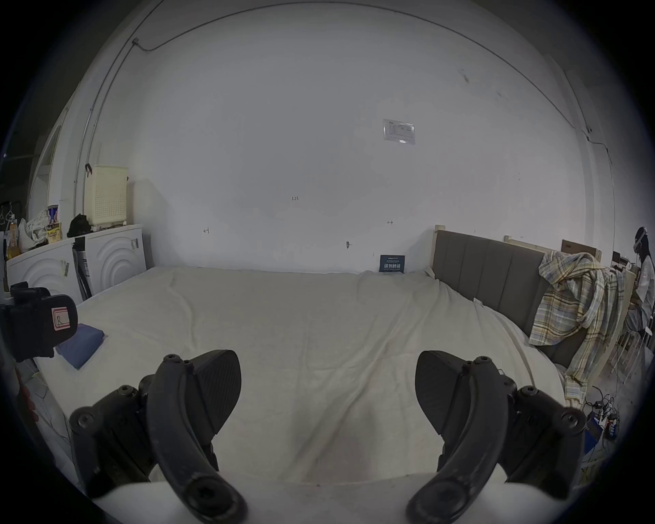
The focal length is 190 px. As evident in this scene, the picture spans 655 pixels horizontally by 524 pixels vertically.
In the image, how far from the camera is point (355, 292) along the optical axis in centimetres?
89.2

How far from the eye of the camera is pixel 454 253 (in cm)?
92.0

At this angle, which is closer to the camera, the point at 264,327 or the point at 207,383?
the point at 207,383

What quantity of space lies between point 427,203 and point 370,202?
0.41 meters

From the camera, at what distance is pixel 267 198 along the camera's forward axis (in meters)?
1.16

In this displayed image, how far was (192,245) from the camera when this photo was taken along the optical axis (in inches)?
47.64

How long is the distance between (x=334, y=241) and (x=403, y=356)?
2.873 feet

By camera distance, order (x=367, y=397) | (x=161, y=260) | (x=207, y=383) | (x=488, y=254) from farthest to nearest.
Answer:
(x=161, y=260) → (x=488, y=254) → (x=367, y=397) → (x=207, y=383)

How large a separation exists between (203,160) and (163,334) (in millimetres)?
1200

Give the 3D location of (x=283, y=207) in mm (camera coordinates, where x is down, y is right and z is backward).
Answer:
(-343, -276, -1172)

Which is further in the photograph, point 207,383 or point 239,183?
point 239,183

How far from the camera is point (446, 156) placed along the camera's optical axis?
1089mm

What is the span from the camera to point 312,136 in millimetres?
1067

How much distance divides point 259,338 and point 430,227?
1234 millimetres

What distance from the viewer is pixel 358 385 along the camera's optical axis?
370 millimetres

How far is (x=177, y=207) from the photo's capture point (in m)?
1.14

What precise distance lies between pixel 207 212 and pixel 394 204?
1276mm

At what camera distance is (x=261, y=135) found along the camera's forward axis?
3.458 feet

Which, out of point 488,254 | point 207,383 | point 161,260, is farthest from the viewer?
point 161,260

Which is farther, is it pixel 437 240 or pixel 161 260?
pixel 161 260

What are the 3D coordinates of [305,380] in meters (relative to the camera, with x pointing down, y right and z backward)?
(0.265, -0.049, -0.384)

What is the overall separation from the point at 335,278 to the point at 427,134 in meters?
1.19

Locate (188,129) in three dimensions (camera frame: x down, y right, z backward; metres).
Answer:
(-1.021, -1.065, -0.997)
